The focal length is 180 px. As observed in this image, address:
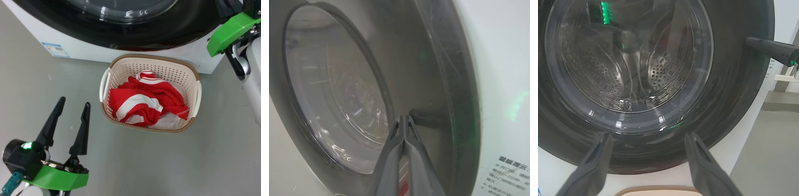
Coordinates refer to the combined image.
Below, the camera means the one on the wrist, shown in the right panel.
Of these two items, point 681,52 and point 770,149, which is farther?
point 770,149

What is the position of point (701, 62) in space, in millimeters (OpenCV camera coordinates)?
(63, -66, 374)

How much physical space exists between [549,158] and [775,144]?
1118mm

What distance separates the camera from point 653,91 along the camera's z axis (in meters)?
0.402

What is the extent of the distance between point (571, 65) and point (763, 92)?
1.340 feet

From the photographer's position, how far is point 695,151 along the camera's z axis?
0.278 ft

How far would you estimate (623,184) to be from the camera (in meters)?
0.462

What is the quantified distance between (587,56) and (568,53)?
0.118 ft

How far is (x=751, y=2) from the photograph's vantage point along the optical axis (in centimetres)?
30.6

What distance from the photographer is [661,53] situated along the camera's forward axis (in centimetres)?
36.2

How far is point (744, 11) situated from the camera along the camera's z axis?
1.026 feet

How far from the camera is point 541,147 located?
34.0cm

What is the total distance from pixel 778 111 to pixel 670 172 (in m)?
1.362

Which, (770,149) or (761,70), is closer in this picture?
(761,70)

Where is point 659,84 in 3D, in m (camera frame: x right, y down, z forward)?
(-0.020, -0.028, 0.395)

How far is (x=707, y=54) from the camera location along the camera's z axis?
36.0 centimetres

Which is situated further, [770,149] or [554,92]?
[770,149]

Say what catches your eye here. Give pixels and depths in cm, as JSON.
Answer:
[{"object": "door", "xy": [629, 71], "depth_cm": 37.5}]
